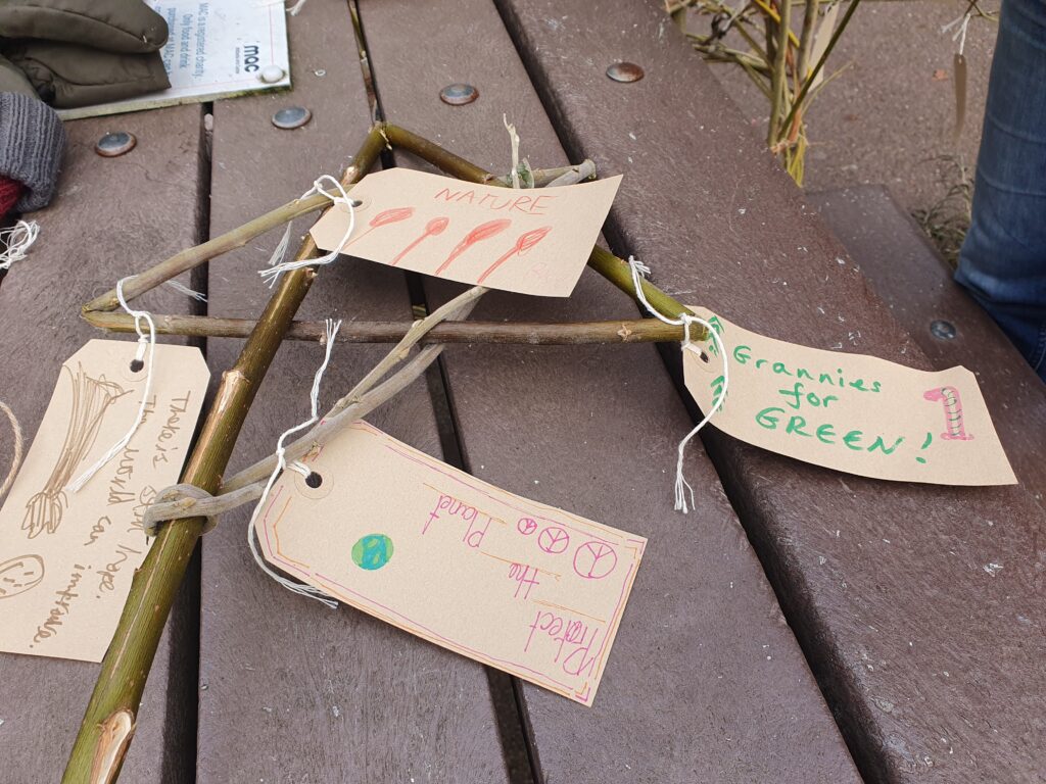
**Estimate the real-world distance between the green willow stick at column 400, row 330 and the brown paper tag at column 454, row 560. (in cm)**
9.5

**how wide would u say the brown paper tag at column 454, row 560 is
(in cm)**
5.4

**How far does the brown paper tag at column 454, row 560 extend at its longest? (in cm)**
12.1

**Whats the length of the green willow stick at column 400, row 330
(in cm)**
21.6

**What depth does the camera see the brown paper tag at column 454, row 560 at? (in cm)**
40.3

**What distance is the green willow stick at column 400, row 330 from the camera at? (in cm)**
45.1

